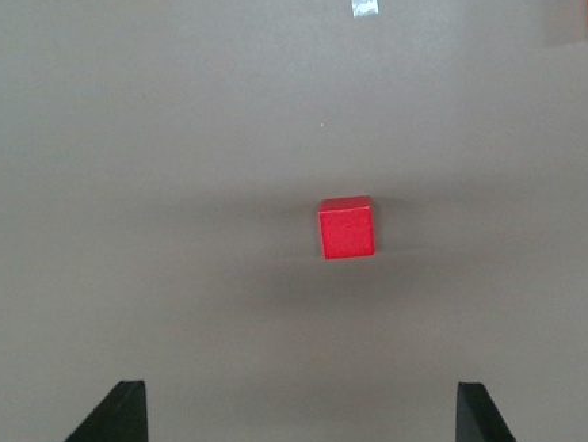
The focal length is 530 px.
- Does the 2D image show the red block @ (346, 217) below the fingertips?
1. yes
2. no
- 2
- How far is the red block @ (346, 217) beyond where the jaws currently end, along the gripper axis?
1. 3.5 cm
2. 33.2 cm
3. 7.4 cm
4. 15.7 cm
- 2
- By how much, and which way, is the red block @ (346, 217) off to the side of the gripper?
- Right: 1.9 cm.
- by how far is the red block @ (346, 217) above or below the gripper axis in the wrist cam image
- Up: 1.3 cm.
